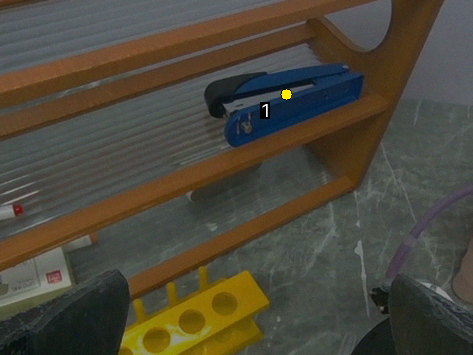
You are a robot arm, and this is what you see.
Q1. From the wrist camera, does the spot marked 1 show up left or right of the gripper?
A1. right

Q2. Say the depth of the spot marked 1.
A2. 41.3 centimeters

